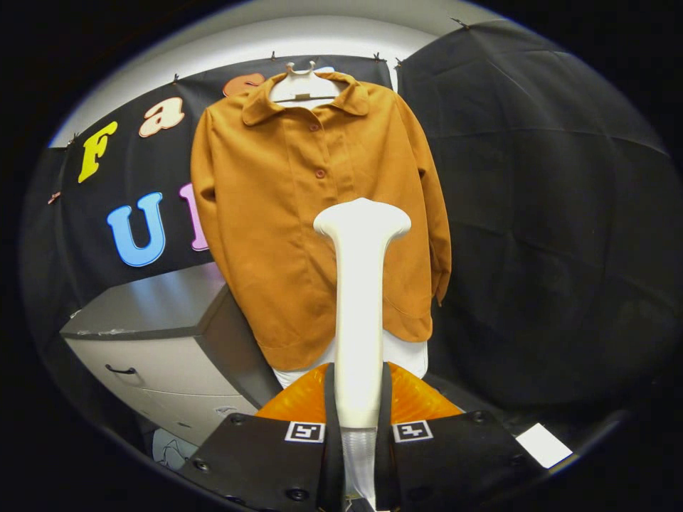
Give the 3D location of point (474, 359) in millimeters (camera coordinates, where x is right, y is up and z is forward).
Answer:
(559, -503, 778)

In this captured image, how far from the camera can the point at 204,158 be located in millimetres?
333

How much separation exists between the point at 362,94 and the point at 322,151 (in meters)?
0.17

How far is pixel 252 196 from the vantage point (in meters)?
0.36

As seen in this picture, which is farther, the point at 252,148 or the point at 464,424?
the point at 252,148

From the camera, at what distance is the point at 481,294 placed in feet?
2.39

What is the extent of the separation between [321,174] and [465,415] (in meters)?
0.40

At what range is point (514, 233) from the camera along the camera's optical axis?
0.56 m

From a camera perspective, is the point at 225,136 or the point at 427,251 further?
the point at 427,251

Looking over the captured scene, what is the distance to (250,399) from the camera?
11.30 inches

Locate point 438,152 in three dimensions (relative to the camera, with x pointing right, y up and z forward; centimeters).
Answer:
(38.1, 48.8, 79.9)

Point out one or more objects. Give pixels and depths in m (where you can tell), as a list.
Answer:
- orange-brown shirt [298,213]: 0.379 m
- grey cabinet [156,340]
- pale hanger [303,87]
- white steamer [358,313]: 0.130 m
- small white card [543,444]

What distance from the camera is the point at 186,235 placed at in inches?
31.61

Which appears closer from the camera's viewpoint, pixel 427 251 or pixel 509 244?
pixel 427 251

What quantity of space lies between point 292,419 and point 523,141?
0.78 m

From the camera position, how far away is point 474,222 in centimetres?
70.8

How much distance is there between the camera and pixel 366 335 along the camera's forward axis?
0.12m

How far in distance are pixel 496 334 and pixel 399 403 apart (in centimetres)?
83.3
